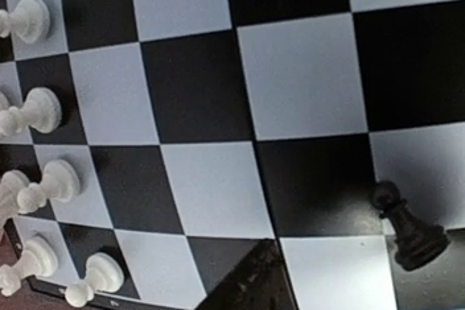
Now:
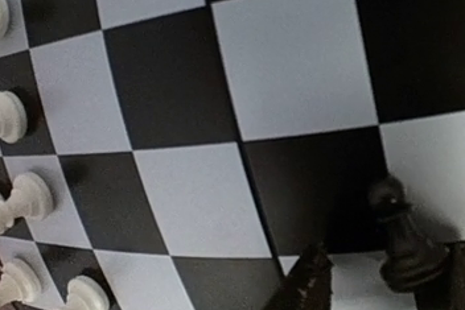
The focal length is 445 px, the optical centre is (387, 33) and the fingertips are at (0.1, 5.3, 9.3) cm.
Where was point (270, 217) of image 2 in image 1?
[275, 205]
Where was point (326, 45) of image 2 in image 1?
[330, 67]
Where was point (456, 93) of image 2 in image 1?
[432, 110]
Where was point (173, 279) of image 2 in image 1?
[186, 256]
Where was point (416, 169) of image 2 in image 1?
[397, 170]
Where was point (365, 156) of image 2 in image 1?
[357, 158]
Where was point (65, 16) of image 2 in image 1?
[104, 27]
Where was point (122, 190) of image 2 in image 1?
[146, 178]
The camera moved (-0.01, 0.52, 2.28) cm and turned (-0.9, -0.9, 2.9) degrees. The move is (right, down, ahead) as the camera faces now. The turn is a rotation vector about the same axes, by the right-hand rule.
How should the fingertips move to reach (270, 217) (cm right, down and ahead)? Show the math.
Same point in image 1: (275, 205)
Lens distortion: large, but it mostly cancels out here
Without the rotation = (275, 205) rotated by (0.9, 0.9, -2.9) degrees = (292, 202)
Disparity in x = 292 − 270 = 22 px
Pixels from centre = 292 − 387 = -95 px
Depth = (focal length × move right − pixels from centre × move ahead) / disparity = (445 × (-0.01) − (-95) × 2.28) / 22 = (-4.45 − (-216.6)) / 22 = 212.15 / 22 = 9.6 cm
Right of the camera ≈ -2.8 cm
Down from the camera ≈ 4.3 cm
Offset = (right, down, depth) − fingertips = (-2.8, 4.3, 9.6) − (0.1, 5.3, 9.3) = (-2.9, -1.0, 0.3) cm
Between the fingers? maybe
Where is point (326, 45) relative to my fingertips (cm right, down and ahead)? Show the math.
Same point in image 1: (330, 67)
Lens distortion: small
Without the rotation = (330, 67) rotated by (0.9, 0.9, -2.9) degrees = (339, 63)
Disparity in y = 63 − 45 = 18 px
Pixels from centre = 63 − 33 = 30 px
Depth = (focal length × move down − pixels from centre × move ahead) / disparity = (445 × 0.52 − 30 × 2.28) / 18 = (231.4 − 68.4) / 18 = 163 / 18 = 9.1 cm
Right of the camera = (x − centre x) × depth / focal length = (326 − 387) × 9.1 / 445 = -1.2 cm
Down from the camera = (y − centre y) × depth / focal length = (45 − 33) × 9.1 / 445 = 0.2 cm
Offset = (right, down, depth) − fingertips = (-1.2, 0.2, 9.1) − (0.1, 5.3, 9.3) = (-1.3, -5.1, -0.2) cm
Between the fingers? no
